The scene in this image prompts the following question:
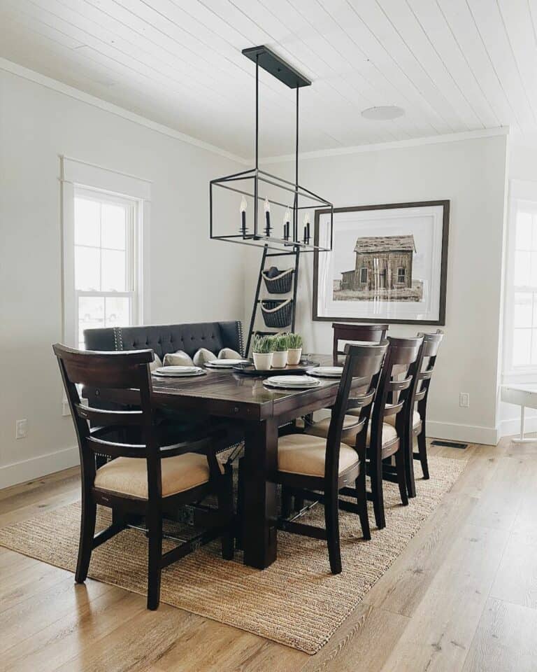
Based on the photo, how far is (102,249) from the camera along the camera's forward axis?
14.0 feet

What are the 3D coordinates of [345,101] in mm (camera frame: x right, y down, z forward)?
(547, -1657, 4074)

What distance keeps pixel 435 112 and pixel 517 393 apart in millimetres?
2351

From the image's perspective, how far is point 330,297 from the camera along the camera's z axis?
544 cm

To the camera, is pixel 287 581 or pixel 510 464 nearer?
pixel 287 581

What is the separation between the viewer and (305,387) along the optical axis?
263 cm

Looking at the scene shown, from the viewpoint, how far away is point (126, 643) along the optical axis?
1934mm

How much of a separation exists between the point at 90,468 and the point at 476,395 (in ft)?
11.6

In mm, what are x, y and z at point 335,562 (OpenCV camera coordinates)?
(288, 966, 2457)

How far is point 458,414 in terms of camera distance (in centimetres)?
492

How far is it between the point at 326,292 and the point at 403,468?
2470mm

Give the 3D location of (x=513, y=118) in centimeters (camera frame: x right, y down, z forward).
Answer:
(188, -166, 441)

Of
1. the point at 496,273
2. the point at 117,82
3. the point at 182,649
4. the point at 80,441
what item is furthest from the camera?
the point at 496,273

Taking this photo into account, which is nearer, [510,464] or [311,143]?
[510,464]

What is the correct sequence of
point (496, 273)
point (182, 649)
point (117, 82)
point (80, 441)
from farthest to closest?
point (496, 273) → point (117, 82) → point (80, 441) → point (182, 649)

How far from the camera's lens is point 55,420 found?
3.88 metres

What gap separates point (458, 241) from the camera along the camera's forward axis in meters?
4.86

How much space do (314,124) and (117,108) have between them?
5.01 ft

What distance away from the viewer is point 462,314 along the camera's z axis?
4863mm

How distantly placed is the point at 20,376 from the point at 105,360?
1860 millimetres

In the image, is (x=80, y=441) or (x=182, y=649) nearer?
(x=182, y=649)

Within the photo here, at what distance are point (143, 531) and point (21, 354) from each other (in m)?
1.60

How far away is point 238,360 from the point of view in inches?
140
